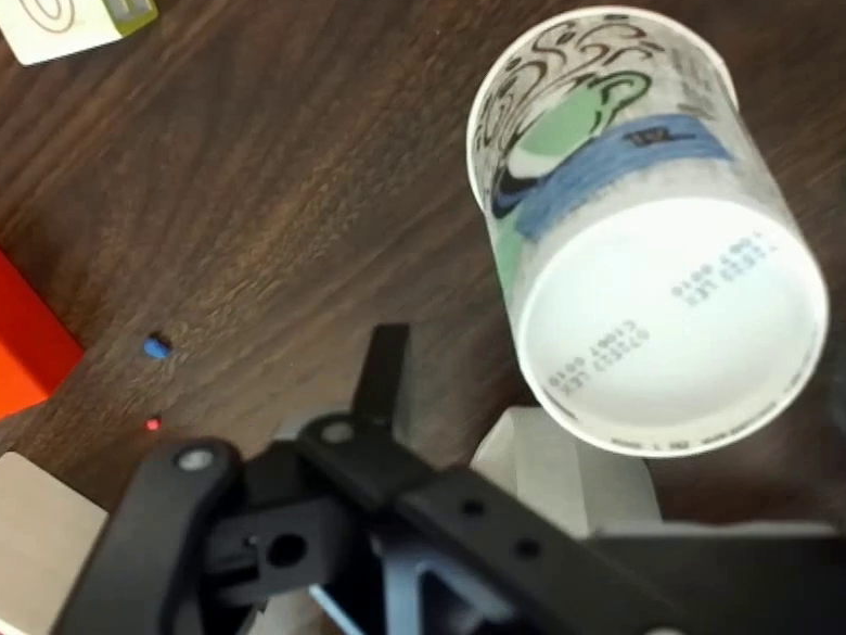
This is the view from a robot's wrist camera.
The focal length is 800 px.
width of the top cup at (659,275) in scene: 59 mm.
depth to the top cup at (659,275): 152 mm.
